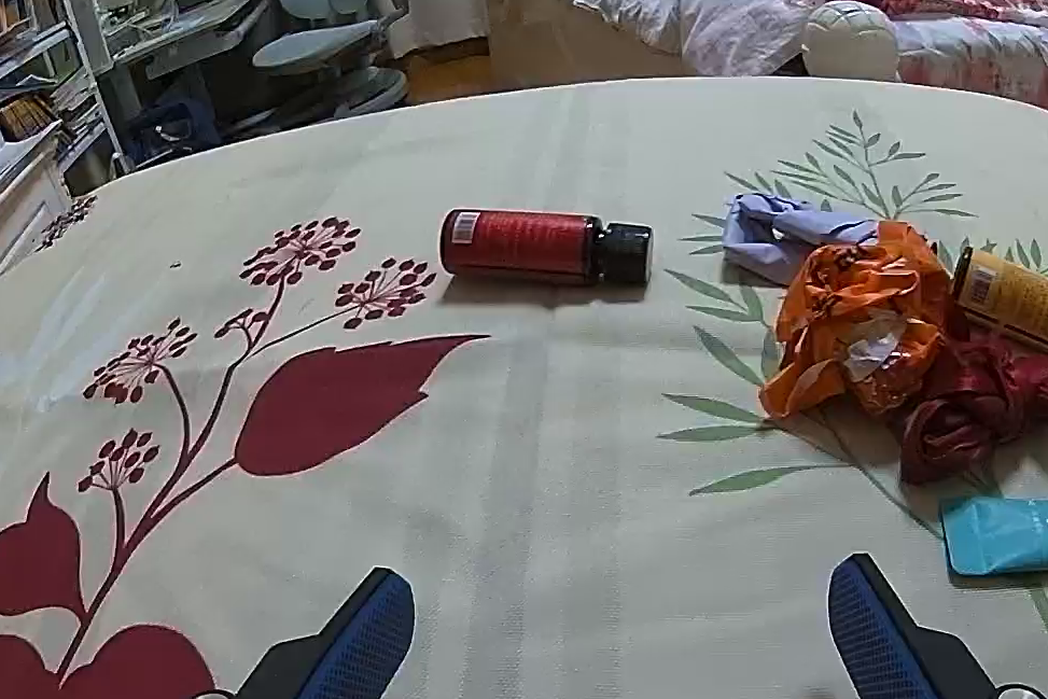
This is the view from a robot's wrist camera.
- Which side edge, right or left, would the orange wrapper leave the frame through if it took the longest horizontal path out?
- Left.
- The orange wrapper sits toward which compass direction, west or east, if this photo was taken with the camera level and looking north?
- East.
